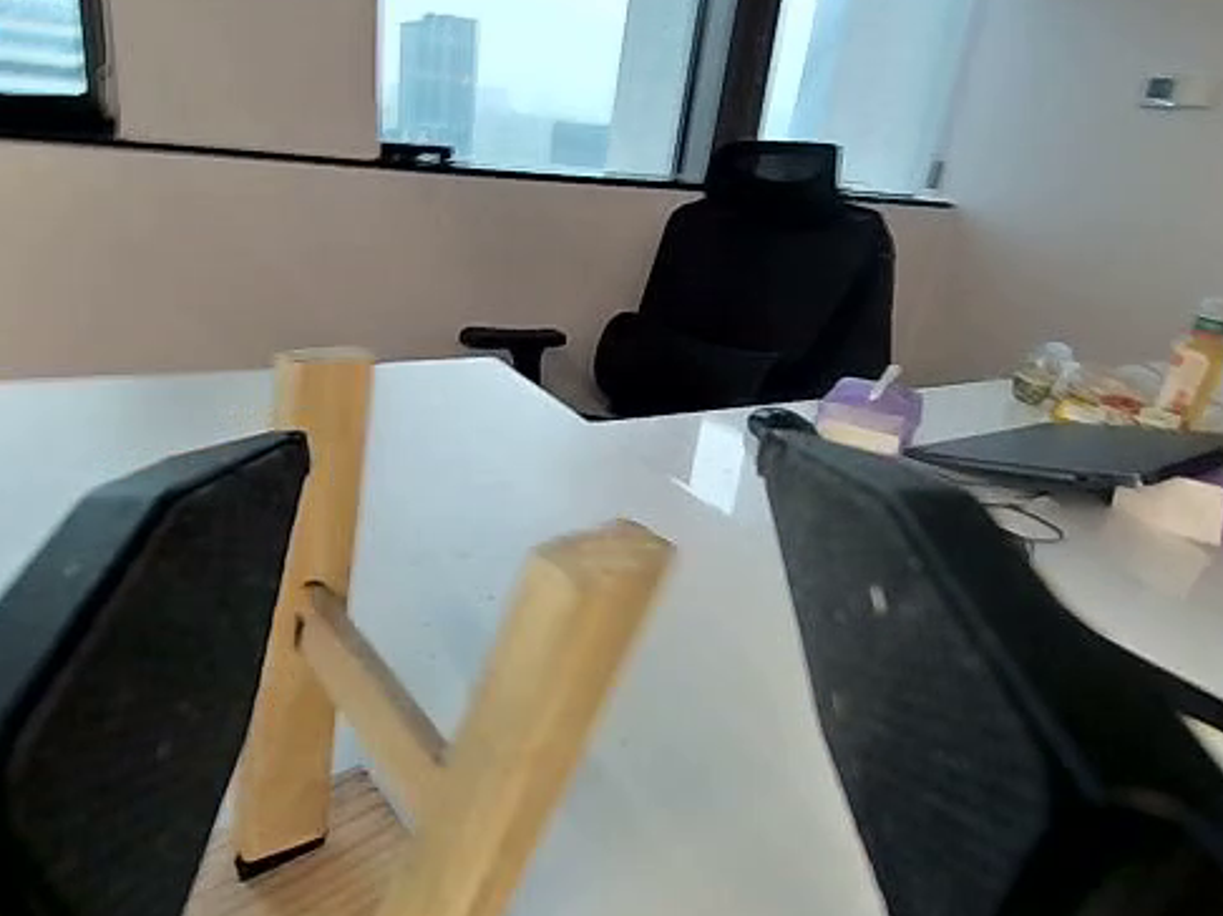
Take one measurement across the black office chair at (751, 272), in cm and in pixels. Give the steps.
Actual size ≈ 51.0 cm
Edge pixels: (648, 284), (895, 257)
Size in pixels = sqrt((895 - 648)^2 + (284 - 257)^2) = 248 px
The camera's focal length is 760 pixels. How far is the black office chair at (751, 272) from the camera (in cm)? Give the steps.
Distance = focal length * actual size / size in pixels = 760 * 51.0 / 248 = 156.3 cm
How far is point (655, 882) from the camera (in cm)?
35.4
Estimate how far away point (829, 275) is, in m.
1.515
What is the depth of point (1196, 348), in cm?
105.3
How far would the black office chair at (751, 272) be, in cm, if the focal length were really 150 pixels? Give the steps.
Distance = focal length * actual size / size in pixels = 150 * 51.0 / 248 = 30.8 cm
